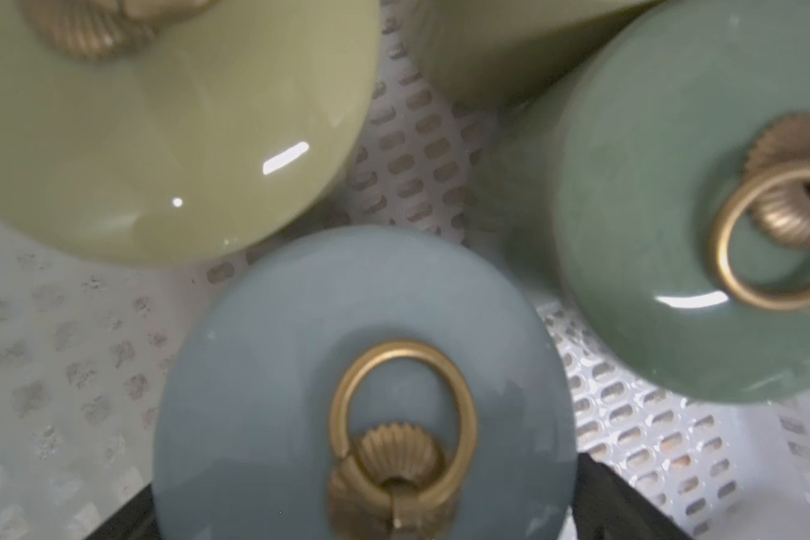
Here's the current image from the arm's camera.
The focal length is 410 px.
If only the gripper can be moved, which way, left or right, should it go in the camera image to line up with the green canister at <709, 188>?
right
Which way would a fan aimed from the grey-blue tea canister at <367, 456> at the green canister at <709, 188> push the air, left or right as seen by the camera?
right
